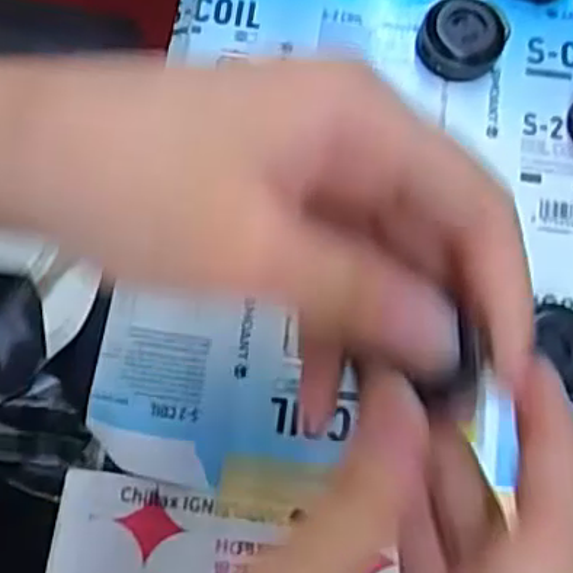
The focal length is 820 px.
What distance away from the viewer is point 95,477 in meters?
0.25

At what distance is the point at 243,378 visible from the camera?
26.3cm

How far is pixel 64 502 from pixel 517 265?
0.516ft

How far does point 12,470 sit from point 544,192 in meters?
0.24

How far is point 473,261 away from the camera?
0.17 m

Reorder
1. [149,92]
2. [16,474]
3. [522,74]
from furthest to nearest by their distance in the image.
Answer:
[16,474], [522,74], [149,92]

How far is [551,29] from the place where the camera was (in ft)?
0.98

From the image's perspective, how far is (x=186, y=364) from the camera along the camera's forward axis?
26.4 centimetres

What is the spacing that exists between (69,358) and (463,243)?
24.3 cm

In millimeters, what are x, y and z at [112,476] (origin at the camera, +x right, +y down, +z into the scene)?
(-53, 58, 252)

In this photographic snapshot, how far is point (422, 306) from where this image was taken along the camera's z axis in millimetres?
164

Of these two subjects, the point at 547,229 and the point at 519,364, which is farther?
the point at 547,229

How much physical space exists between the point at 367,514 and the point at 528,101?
0.19 m

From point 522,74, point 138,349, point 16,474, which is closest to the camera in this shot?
point 138,349

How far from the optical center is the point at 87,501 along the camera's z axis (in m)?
0.25

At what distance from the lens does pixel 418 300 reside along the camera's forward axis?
16.4 centimetres

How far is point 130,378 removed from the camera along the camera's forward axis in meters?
0.26

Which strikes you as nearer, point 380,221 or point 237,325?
point 380,221

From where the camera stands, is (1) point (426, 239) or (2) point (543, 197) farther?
(2) point (543, 197)

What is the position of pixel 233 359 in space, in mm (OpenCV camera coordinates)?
(-17, 23, 265)

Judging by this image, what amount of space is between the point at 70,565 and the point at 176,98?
0.16 metres

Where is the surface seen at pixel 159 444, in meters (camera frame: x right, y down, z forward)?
(-0.039, 0.049, 0.256)

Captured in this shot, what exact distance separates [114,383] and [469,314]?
0.430 feet
